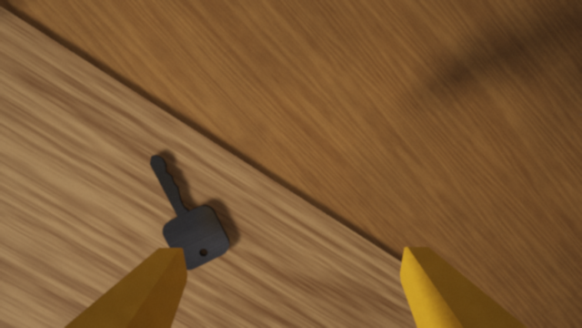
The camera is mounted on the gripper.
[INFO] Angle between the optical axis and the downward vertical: 6 deg
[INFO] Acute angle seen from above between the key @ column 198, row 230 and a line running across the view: 65 deg
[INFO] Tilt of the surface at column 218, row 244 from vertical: 90 deg
